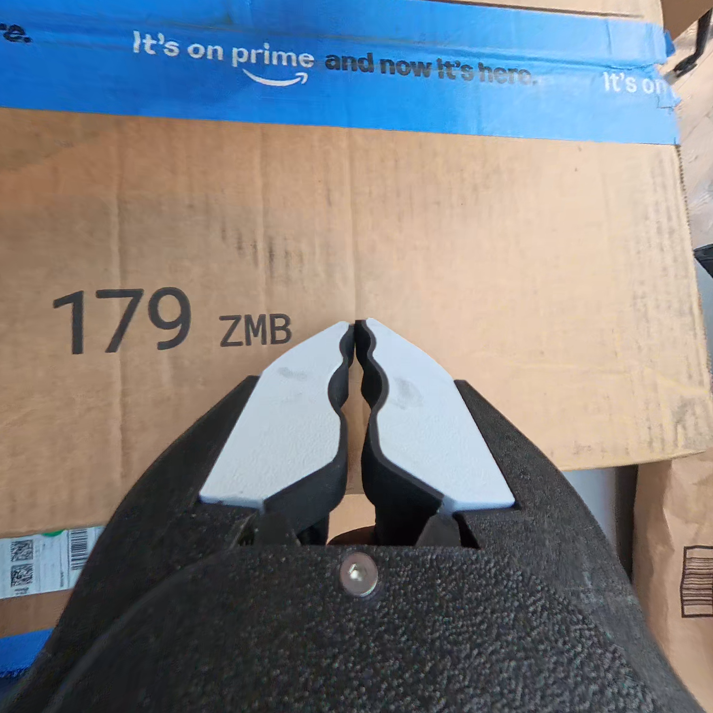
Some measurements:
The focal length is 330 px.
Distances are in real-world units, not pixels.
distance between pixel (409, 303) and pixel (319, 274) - 4.3 cm
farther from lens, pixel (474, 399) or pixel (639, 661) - pixel (474, 399)
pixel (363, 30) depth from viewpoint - 15.3 cm
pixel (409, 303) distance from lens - 14.9 cm
